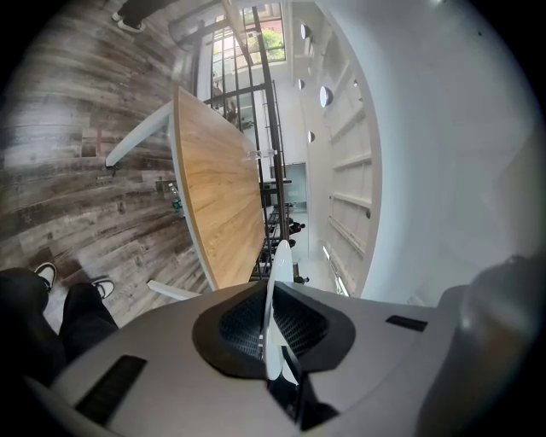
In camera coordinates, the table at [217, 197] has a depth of 49 cm.
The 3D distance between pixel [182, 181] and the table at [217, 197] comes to 17 cm.
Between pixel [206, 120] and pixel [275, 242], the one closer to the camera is pixel [206, 120].
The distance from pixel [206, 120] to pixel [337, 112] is 536 cm.
